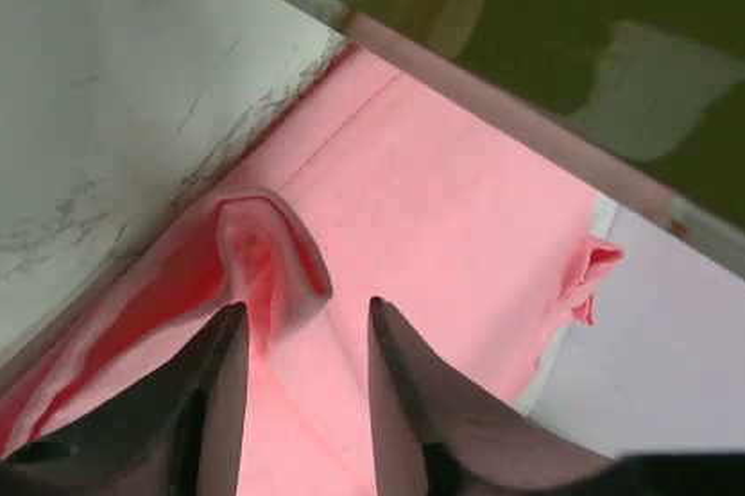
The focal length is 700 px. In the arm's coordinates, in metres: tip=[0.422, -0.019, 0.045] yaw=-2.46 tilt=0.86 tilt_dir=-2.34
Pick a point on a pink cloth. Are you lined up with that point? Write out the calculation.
Pink cloth: at (436, 217)
Spot straight below the gripper: (285, 307)
Error right in the picture ≈ 0.110 m
Error up in the picture ≈ -0.070 m, after correcting for the viewing angle (in raw pixels, the point is above the landing spot)
Picture right, in the arm's axes = (cos(yaw), sin(yaw)) = (cos(-2.46), sin(-2.46)) = (-0.777, -0.630)
Picture up, in the arm's axes = (-sin(yaw), cos(yaw)) = (0.630, -0.777)
Move = error right * picture right + error up * picture up = 0.110 * (-0.777, -0.630) + (-0.070) * (0.630, -0.777) = (-0.130, -0.015) m
Goal = tip + move = (0.422, -0.019) + (-0.130, -0.015) = (0.292, -0.034) m
Distance to move = sqrt((-0.130)^2 + (-0.015)^2) = 0.131 m
Lined up (within 0.02 m)? 0.131 >= 0.02, so no
